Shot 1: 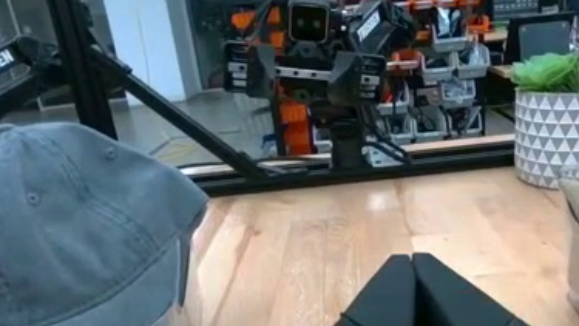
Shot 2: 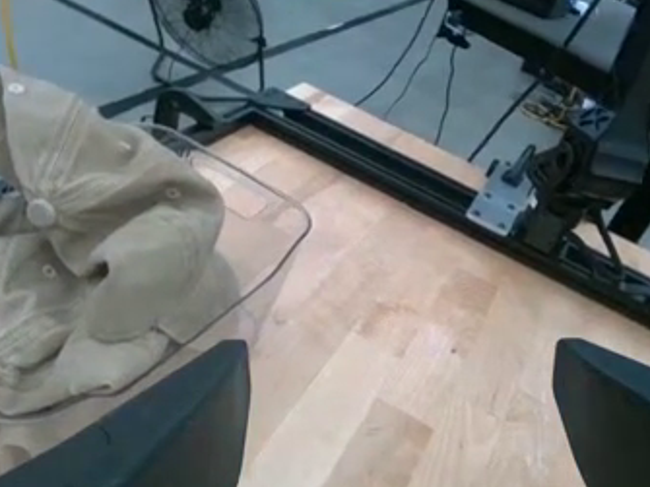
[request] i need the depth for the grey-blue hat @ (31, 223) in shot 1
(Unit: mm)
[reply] The depth of the grey-blue hat @ (31, 223) in shot 1 is 311 millimeters.
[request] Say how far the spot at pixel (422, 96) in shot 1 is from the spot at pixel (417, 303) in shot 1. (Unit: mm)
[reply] The real-world distance between the spot at pixel (422, 96) in shot 1 and the spot at pixel (417, 303) in shot 1 is approximately 2357 millimeters.
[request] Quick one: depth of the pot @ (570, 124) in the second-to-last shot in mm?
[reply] Seen from the camera, the pot @ (570, 124) in the second-to-last shot lies at a depth of 565 millimeters.
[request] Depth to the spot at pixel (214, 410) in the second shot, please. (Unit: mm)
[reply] The distance between the camera and the spot at pixel (214, 410) in the second shot comes out to 86 millimeters.
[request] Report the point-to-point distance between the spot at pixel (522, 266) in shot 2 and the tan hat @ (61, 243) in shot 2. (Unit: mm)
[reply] Going straight from the spot at pixel (522, 266) in shot 2 to the tan hat @ (61, 243) in shot 2 covers 495 millimeters.
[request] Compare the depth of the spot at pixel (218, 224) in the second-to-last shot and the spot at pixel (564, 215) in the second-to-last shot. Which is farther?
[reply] For the spot at pixel (218, 224) in the second-to-last shot versus the spot at pixel (564, 215) in the second-to-last shot, the deeper object is the spot at pixel (218, 224) in the second-to-last shot.
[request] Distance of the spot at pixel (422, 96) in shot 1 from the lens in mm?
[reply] The spot at pixel (422, 96) in shot 1 lies at roughly 2328 millimeters from the camera.
